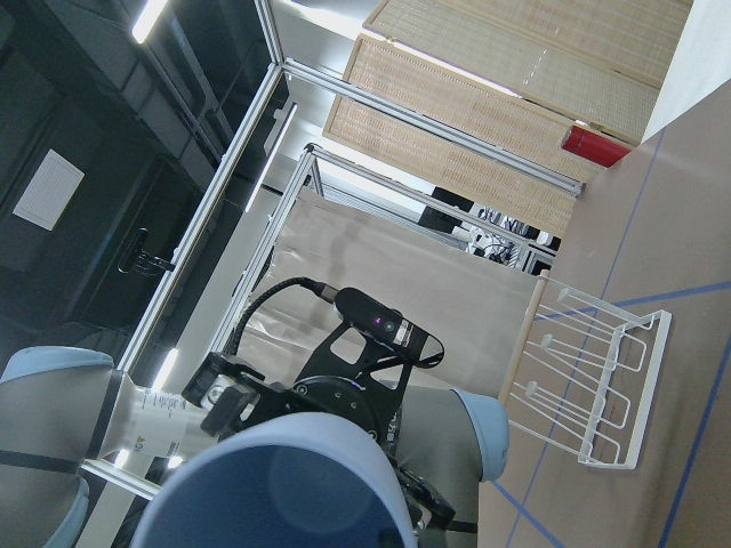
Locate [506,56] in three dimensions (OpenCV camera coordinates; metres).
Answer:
(0.527, -0.808, 1.971)

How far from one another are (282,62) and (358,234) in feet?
2.481

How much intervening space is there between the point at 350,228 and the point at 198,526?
75.01 inches

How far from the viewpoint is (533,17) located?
2035mm

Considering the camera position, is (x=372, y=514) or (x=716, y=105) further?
(x=716, y=105)

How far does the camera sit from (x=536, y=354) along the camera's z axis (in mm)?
1256

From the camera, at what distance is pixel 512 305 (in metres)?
1.984

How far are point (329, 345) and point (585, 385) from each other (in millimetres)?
678

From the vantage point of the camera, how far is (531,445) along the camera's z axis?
1.046m

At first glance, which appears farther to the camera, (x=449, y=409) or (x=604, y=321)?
(x=604, y=321)

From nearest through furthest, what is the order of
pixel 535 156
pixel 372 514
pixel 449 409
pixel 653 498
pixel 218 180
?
pixel 372 514 → pixel 449 409 → pixel 653 498 → pixel 218 180 → pixel 535 156

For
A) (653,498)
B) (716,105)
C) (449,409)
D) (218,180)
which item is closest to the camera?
(449,409)

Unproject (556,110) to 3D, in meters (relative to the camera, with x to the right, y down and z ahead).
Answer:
(0.685, -0.582, 1.889)

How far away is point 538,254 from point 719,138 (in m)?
1.226

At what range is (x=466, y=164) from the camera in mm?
1944

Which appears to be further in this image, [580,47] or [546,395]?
[580,47]

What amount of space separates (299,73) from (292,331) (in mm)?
925

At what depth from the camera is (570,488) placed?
2.704 ft

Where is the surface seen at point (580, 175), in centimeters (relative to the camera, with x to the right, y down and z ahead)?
(76.4, -34.5, 187.1)

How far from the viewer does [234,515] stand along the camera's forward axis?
0.190 m

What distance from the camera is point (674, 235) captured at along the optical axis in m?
0.836

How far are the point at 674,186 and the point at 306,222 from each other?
1.392 m

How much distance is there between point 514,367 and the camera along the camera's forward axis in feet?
2.582
